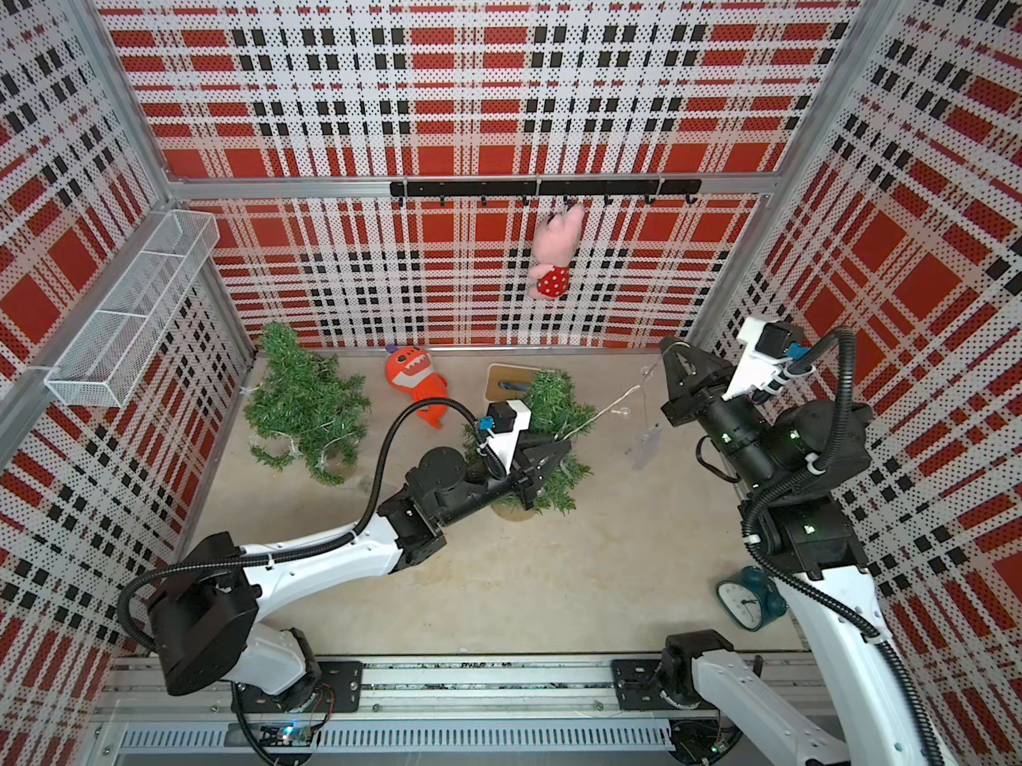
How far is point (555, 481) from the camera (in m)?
0.725
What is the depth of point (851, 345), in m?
0.358
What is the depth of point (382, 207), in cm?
97.0
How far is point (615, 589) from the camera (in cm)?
84.8
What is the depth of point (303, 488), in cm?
97.4
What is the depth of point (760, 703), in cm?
54.0
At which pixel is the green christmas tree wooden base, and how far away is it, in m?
(299, 384), 0.768 m
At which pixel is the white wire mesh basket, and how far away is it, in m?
(175, 256), 0.791 m
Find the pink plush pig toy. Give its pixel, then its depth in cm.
(556, 240), 92.5 cm
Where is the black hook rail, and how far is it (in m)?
(648, 187), 0.900 m
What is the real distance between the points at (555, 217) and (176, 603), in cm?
85.4
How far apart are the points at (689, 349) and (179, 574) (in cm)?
59.9
